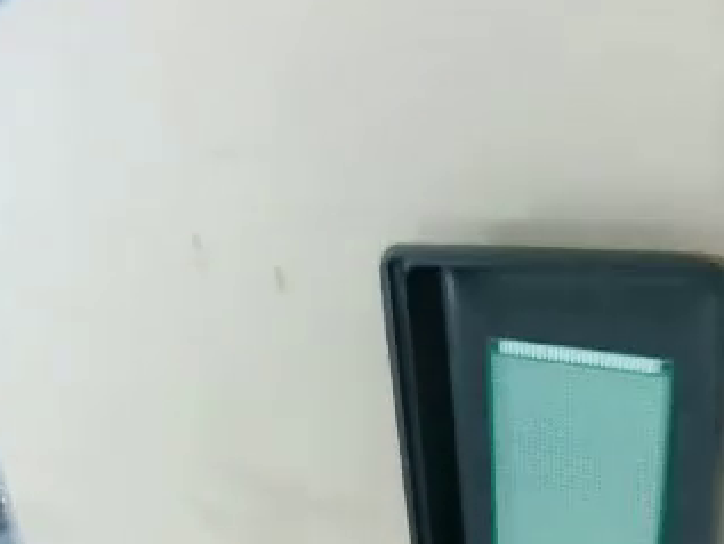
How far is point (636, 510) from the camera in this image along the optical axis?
1.039ft

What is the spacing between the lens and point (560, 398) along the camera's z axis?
0.327 metres

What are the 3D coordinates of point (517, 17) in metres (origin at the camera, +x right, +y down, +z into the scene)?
(0.056, -0.099, 0.304)

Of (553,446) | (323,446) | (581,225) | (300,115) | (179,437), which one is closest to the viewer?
(581,225)

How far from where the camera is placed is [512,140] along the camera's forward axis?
317 mm

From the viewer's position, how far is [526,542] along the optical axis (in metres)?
0.352

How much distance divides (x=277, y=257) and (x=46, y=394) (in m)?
0.262

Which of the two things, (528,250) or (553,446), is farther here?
(553,446)

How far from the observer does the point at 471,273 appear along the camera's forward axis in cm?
33.8

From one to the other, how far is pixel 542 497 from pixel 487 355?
67 mm

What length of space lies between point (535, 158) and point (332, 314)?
0.128m

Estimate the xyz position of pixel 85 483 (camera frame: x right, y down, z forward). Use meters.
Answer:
(-0.203, 0.145, 0.563)

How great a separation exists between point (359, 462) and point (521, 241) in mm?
147

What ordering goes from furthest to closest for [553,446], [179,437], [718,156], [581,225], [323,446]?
[179,437] → [323,446] → [553,446] → [581,225] → [718,156]

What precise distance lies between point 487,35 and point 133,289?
262mm

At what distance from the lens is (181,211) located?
43.5 cm

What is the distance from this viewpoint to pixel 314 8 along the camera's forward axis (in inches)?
14.09

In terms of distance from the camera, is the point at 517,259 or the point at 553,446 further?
the point at 553,446

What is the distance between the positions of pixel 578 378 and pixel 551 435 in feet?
0.098

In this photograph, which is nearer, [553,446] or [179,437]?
[553,446]

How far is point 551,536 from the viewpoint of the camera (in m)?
0.344

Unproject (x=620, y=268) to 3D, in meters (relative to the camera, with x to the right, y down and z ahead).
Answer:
(0.087, -0.002, 0.271)

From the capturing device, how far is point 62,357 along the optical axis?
1.767 feet
